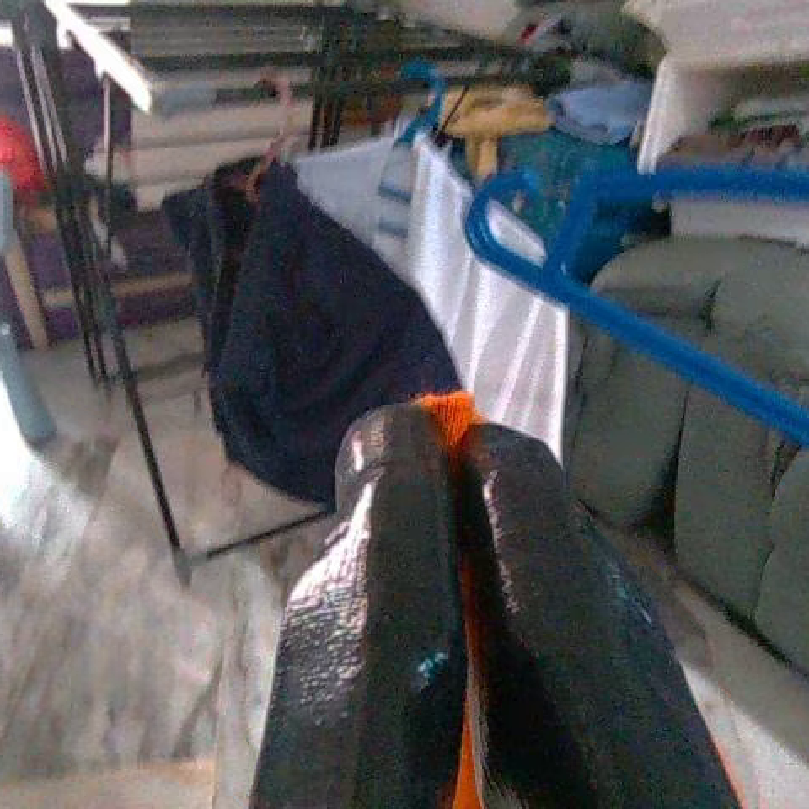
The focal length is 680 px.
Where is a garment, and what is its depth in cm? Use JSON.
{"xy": [504, 336], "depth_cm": 76.2}
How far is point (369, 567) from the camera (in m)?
0.062
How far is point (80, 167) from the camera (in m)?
1.085
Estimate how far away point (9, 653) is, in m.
1.002
